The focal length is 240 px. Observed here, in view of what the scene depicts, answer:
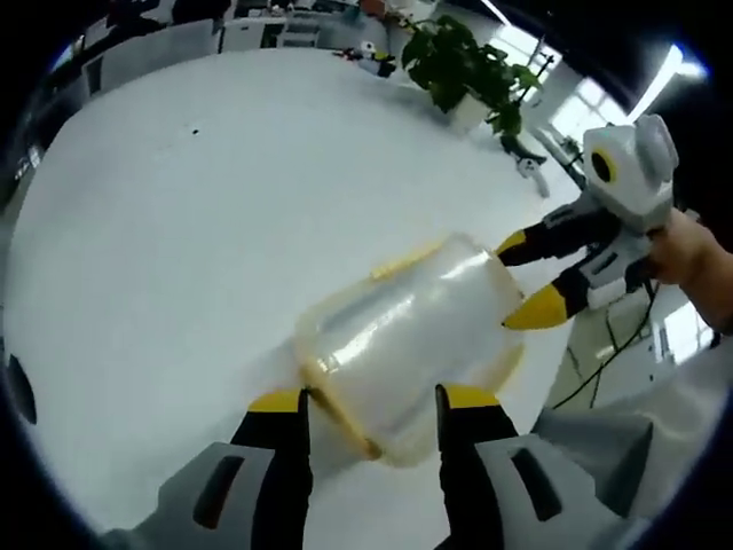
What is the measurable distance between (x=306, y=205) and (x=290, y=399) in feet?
0.66

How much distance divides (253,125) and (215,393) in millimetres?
345

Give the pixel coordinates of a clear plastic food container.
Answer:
[401,338]

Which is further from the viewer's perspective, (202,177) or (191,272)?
(202,177)

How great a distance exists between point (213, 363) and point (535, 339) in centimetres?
37.7

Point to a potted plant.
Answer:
(464, 69)

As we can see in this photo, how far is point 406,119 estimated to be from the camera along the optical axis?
0.44 metres

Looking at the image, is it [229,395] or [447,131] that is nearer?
[229,395]

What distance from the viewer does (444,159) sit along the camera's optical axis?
0.40 meters

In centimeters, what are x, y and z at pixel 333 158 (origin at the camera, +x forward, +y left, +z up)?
(29.4, 5.2, 15.6)

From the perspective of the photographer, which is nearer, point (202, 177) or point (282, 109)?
point (202, 177)

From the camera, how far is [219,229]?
196 millimetres

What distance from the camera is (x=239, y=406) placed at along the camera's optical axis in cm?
14.1

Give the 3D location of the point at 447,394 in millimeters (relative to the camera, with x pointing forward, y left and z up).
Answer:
(89, -31, -49)

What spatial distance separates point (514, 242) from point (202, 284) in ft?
0.92

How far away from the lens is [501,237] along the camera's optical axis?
1.154 ft

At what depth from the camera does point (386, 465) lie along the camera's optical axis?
0.15 meters

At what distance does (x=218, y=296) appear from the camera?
0.17m

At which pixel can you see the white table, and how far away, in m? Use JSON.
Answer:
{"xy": [172, 218], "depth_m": 0.179}

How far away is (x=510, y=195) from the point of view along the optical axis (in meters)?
0.45
